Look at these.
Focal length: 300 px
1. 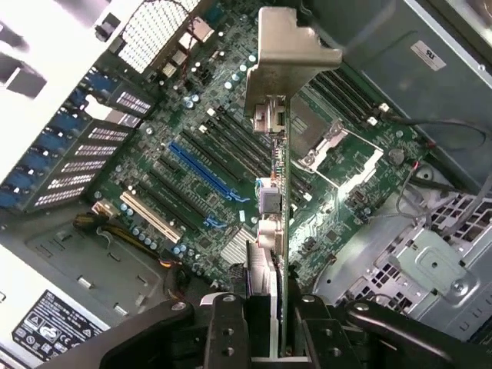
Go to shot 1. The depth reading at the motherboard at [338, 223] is 37.7 centimetres.
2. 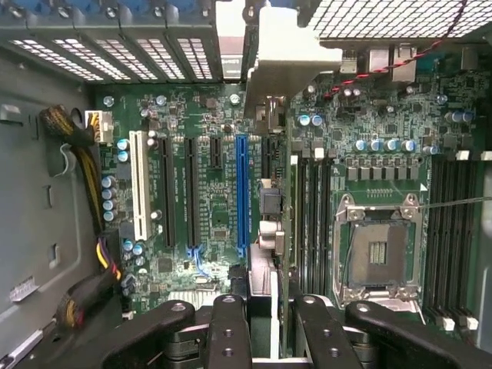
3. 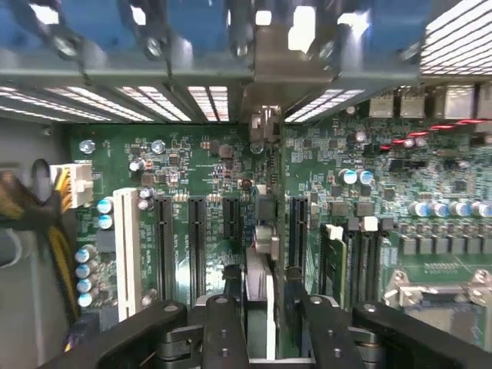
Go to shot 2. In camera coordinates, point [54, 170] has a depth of 19.7 centimetres.
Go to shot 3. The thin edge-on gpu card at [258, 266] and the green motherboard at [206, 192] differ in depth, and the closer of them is the thin edge-on gpu card.
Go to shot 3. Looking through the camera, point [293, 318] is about 10.8 centimetres away.
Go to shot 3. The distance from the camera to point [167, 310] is 9.8 centimetres.
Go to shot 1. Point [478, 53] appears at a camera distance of 21.6 centimetres.
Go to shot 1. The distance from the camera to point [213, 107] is 35.4 centimetres.
